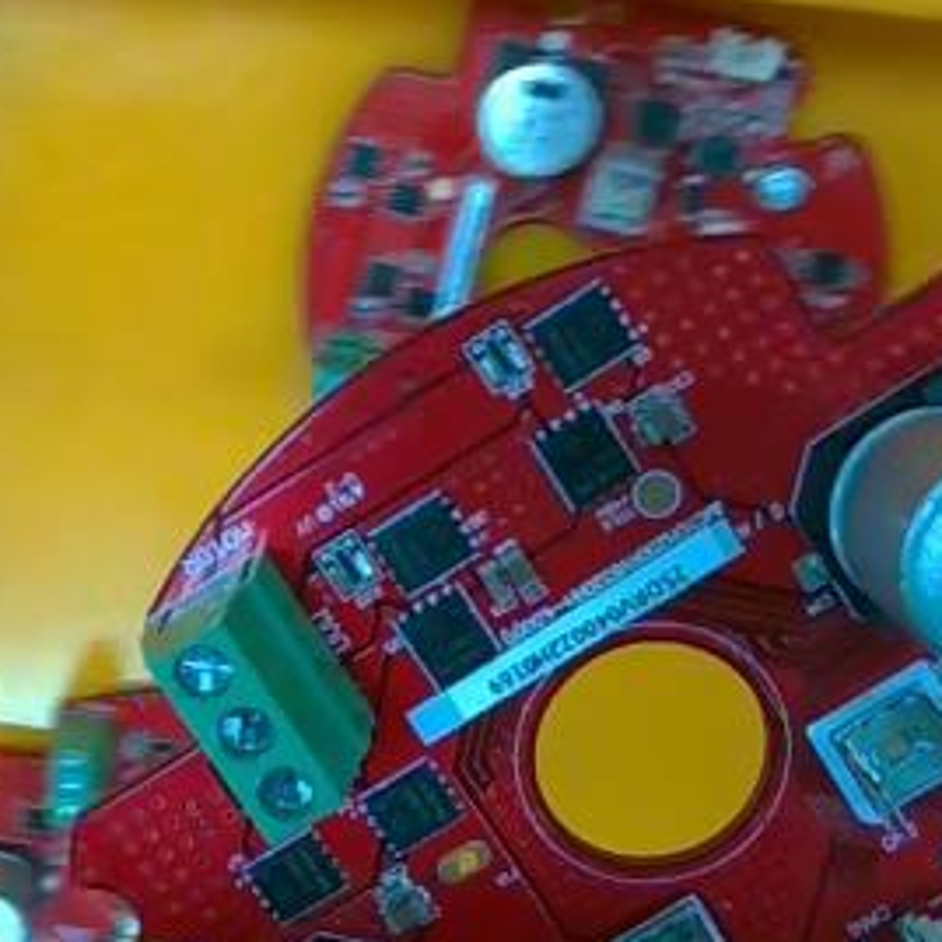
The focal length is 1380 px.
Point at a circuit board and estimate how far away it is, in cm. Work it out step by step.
Location: (667, 117)
Edges: (321, 192), (791, 137)
Apparent size = √((791 − 321)² + (192 − 137)²) = 473 px
Physical size ≈ 7.2 cm
Distance from the camera = focal length × physical size ÷ apparent size = 1380 × 7.2 ÷ 473 = 21.0 cm
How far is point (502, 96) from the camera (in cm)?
19.4
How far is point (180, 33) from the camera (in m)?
0.212
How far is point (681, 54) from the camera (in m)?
0.201
